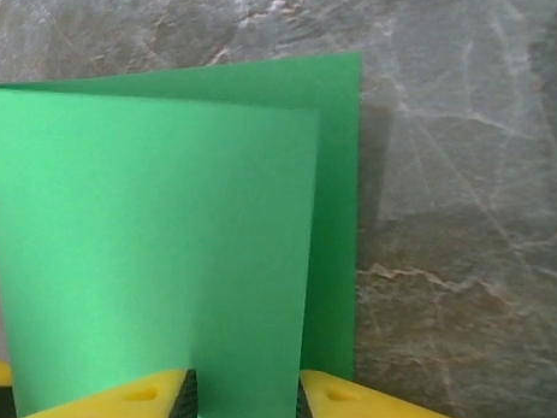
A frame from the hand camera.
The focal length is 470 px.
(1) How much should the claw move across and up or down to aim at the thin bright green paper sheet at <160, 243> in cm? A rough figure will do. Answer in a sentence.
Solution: In the wrist camera view, aligning the jaws with the thin bright green paper sheet at <160, 243> takes a move of 2 cm to the left and 3 cm up.
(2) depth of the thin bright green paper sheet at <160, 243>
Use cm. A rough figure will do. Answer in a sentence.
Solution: The photo places the thin bright green paper sheet at <160, 243> at a depth of 9 cm.
